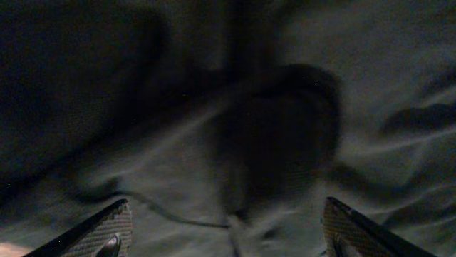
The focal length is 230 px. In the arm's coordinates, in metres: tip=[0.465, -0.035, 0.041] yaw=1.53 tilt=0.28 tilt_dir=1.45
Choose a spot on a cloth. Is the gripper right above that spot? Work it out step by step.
Cloth: pixel (87, 88)
Going straight down, the gripper lands at: (204, 148)
Gap right in the picture: about -0.052 m
Gap up in the picture: about 0.042 m
Picture right, in the arm's axes = (cos(yaw), sin(yaw)) = (cos(1.53), sin(1.53)) = (0.041, 0.999)
Picture up, in the arm's axes = (-sin(yaw), cos(yaw)) = (-0.999, 0.041)
Move = gap right * picture right + gap up * picture up = -0.052 * (0.041, 0.999) + 0.042 * (-0.999, 0.041) = (-0.044, -0.050) m
New position = tip + move = (0.465, -0.035) + (-0.044, -0.050) = (0.421, -0.085) m
Length of the move = sqrt((-0.044)^2 + (-0.050)^2) = 0.067 m
Lined up (within 0.02 m)? 0.067 >= 0.02, so no
